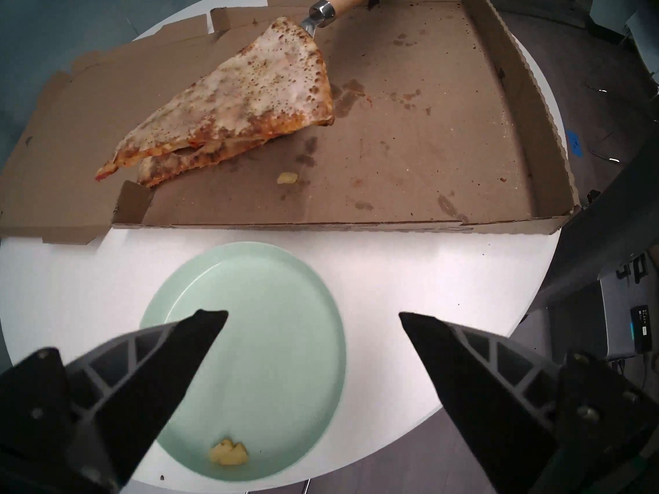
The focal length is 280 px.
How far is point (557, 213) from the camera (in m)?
0.19
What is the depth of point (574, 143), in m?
1.04
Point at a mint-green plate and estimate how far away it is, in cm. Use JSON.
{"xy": [267, 384], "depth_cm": 21.2}
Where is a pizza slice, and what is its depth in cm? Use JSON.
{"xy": [267, 92], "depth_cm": 18.6}
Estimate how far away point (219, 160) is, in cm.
31.5
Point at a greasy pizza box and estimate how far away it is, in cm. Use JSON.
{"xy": [442, 140], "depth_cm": 26.9}
